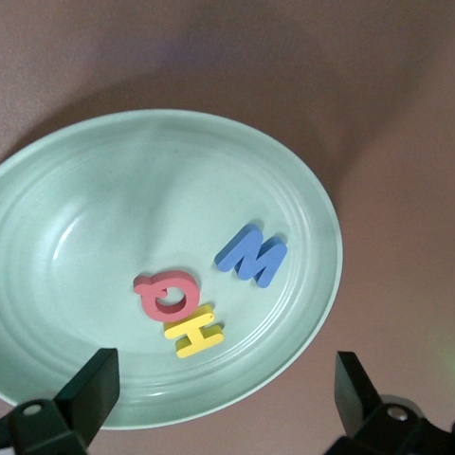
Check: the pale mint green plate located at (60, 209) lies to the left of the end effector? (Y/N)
Y

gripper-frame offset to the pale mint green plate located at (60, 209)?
left 8.1 cm; up 7.1 cm; forward 1.6 cm

